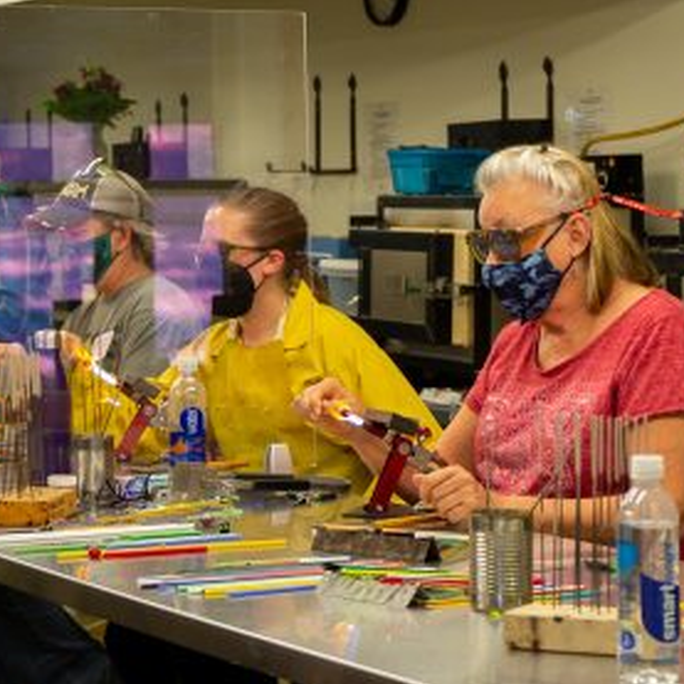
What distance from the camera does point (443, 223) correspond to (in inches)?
269

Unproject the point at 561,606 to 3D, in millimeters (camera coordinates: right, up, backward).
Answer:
(292, -352, -3171)

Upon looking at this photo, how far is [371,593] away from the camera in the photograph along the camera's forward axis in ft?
11.4

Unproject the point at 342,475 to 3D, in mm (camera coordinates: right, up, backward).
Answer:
(0, -276, -4889)

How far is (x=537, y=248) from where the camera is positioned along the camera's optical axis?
169 inches

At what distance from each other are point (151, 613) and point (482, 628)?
20.3 inches

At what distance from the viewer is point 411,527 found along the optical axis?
13.2 ft

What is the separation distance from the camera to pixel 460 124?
7714 millimetres

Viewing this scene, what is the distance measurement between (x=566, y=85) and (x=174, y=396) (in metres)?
3.18

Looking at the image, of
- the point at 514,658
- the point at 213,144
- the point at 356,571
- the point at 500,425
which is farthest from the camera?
the point at 213,144

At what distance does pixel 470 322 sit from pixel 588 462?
2579 mm

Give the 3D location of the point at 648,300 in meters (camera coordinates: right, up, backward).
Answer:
(0.54, 0.07, -4.23)

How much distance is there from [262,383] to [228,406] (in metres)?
0.10

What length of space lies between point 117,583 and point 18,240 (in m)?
2.49

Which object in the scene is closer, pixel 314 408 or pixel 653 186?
pixel 314 408

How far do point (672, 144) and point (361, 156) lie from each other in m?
2.06

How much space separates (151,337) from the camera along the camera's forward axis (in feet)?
18.6

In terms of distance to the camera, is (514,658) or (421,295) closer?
(514,658)

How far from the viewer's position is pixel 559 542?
10.9 ft

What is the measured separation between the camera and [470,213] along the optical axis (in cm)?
669

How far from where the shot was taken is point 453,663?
2.94 m

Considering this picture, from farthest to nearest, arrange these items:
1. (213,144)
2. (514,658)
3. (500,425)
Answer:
1. (213,144)
2. (500,425)
3. (514,658)
